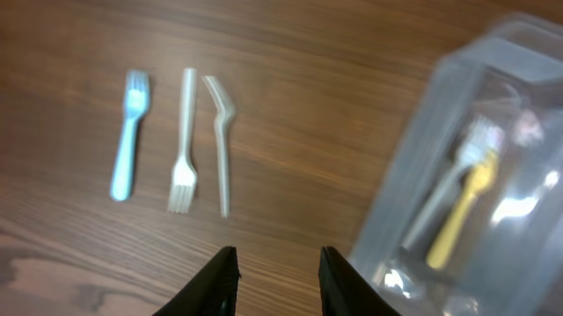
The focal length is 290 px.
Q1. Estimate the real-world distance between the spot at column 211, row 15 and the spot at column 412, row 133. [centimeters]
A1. About 26.5 centimeters

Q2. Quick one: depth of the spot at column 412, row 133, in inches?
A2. About 13.0 inches

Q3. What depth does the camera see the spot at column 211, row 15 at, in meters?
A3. About 0.316 meters

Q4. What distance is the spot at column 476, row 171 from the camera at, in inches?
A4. About 13.0 inches

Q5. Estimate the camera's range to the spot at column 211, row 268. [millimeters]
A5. About 75 millimeters

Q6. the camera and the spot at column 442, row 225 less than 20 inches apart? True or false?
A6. True

